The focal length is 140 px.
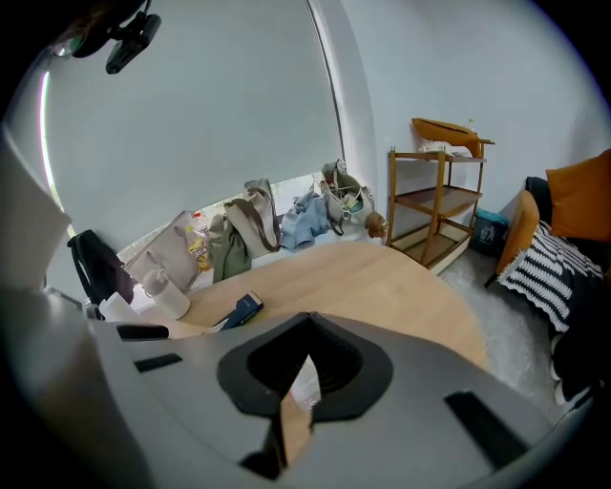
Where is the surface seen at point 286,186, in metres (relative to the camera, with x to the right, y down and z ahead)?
(-0.112, -0.269, 0.649)

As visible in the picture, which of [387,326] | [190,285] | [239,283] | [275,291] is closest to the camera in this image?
[387,326]

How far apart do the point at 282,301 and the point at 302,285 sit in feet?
0.188

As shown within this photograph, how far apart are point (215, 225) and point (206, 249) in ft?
0.410

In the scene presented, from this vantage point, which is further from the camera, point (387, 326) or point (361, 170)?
point (361, 170)

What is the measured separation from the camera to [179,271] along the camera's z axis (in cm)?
44.6

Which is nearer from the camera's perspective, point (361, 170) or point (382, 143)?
point (382, 143)

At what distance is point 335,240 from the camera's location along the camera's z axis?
1.950ft

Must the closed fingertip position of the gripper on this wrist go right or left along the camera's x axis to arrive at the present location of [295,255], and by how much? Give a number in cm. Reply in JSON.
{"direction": "left", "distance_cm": 3.7}

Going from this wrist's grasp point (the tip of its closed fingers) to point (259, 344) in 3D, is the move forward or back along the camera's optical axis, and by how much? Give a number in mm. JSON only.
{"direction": "back", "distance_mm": 44}

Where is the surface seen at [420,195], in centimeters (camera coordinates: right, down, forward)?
(58.6, -25.9, 64.2)

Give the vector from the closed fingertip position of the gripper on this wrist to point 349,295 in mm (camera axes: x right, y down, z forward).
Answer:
(84, 50, 165)

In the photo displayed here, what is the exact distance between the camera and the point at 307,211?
1.821 feet

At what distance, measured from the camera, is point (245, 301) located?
0.268 m

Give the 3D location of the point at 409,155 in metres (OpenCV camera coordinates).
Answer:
(0.394, -0.355, 0.459)

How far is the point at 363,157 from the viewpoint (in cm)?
60.9

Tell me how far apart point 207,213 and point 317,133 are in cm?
63.9

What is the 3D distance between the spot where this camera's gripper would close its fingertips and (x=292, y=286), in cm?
22.3

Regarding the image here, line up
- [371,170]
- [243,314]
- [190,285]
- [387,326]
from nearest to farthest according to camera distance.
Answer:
[387,326]
[243,314]
[190,285]
[371,170]

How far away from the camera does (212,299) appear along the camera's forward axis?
32.2cm

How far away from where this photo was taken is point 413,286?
0.250 m

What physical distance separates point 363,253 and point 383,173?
1.501ft

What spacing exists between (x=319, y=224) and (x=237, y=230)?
1.022ft

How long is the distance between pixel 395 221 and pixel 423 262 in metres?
0.278

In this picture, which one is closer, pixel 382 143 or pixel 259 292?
pixel 259 292

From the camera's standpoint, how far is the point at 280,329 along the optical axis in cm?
8.0

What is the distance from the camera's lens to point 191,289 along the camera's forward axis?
1.496ft
